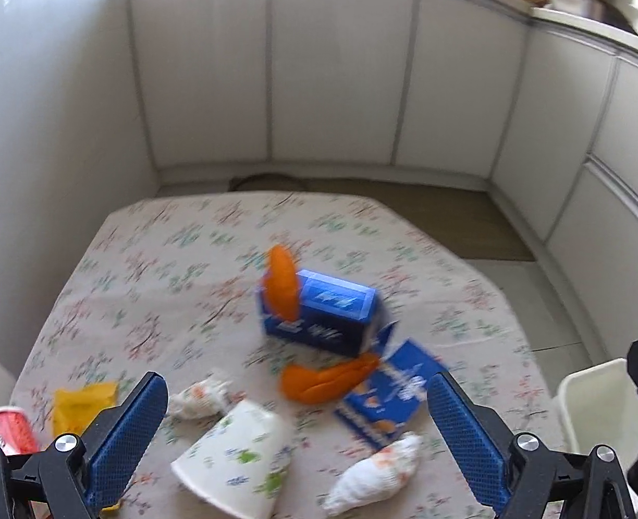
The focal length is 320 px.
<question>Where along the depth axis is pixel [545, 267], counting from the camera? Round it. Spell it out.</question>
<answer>thirty-two inches</answer>
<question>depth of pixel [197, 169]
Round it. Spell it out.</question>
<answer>thirty-nine inches</answer>
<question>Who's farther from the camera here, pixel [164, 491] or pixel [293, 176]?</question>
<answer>pixel [293, 176]</answer>
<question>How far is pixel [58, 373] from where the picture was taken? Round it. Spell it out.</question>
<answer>ten inches</answer>
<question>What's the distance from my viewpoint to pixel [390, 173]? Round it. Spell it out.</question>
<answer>forty-two inches</answer>
